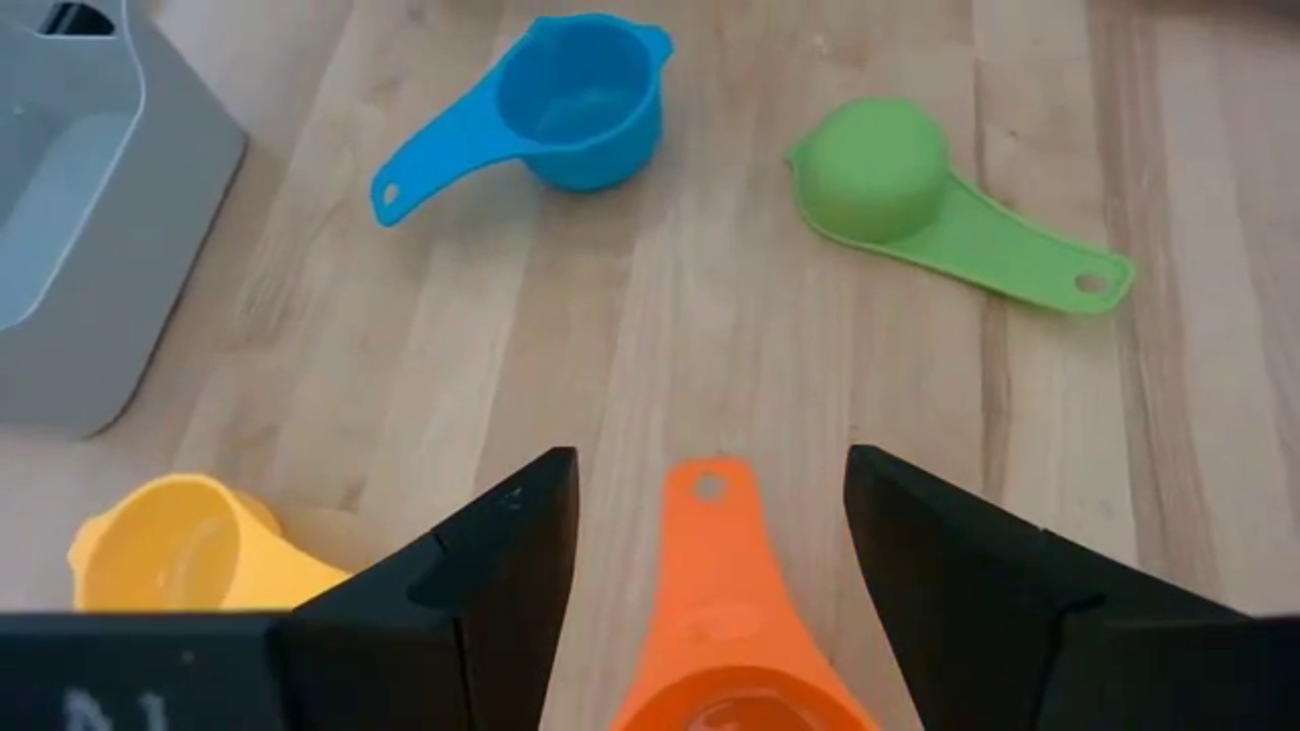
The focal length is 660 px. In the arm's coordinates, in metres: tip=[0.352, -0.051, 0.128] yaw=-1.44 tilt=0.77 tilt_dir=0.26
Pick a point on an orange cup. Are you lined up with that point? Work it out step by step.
Orange cup: at (734, 673)
Spot straight below the gripper: (728, 558)
Offset right in the picture: about 0.000 m
Offset up in the picture: about -0.029 m
Picture right, in the arm's axes = (cos(yaw), sin(yaw)) = (cos(-1.44), sin(-1.44)) = (0.130, -0.991)
Picture up, in the arm's axes = (-sin(yaw), cos(yaw)) = (0.991, 0.130)
Move = offset right * picture right + offset up * picture up = 0.000 * (0.130, -0.991) + (-0.029) * (0.991, 0.130) = (-0.029, -0.004) m
New position = tip + move = (0.352, -0.051) + (-0.029, -0.004) = (0.323, -0.055) m
Length of the move = sqrt((-0.029)^2 + (-0.004)^2) = 0.029 m
Lined up (within 0.02 m)? 0.029 >= 0.02, so no
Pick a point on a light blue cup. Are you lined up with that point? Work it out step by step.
Light blue cup: at (561, 110)
Spot straight below the gripper: (728, 558)
Offset right in the picture: about -0.068 m
Offset up in the picture: about 0.205 m
Picture right, in the arm's axes = (cos(yaw), sin(yaw)) = (cos(-1.44), sin(-1.44)) = (0.130, -0.991)
Picture up, in the arm's axes = (-sin(yaw), cos(yaw)) = (0.991, 0.130)
Move = offset right * picture right + offset up * picture up = -0.068 * (0.130, -0.991) + 0.205 * (0.991, 0.130) = (0.194, 0.094) m
New position = tip + move = (0.352, -0.051) + (0.194, 0.094) = (0.546, 0.043) m
Length of the move = sqrt(0.194^2 + 0.094^2) = 0.216 m
Lined up (within 0.02 m)? 0.216 >= 0.02, so no
